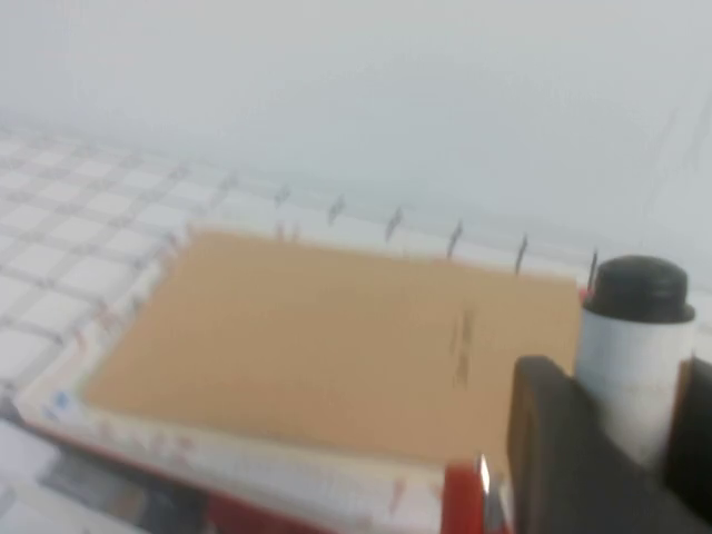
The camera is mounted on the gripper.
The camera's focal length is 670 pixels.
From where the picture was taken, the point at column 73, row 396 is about 30.2 cm away.
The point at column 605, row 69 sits 41.1 cm from the camera.
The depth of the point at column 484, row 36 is 42.8 cm.
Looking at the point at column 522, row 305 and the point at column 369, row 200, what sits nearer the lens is the point at column 522, row 305.
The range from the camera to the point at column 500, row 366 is 30.9 cm.
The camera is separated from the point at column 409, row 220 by 51.8 cm.
